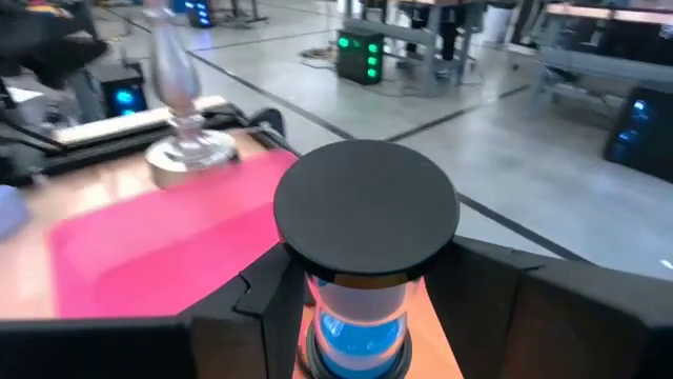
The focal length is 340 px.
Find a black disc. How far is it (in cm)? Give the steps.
Pixel: (365, 201)
Edges: (274, 213), (457, 204)
Apparent span = sqrt((457 - 274)**2 + (213 - 204)**2) = 183 px
Real span ~ 4.5 cm
Distance from the camera = focal length * real span / apparent span = 340 * 4.5 / 183 = 8.4 cm
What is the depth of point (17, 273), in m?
0.36
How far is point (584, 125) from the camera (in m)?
2.61
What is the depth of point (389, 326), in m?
0.11
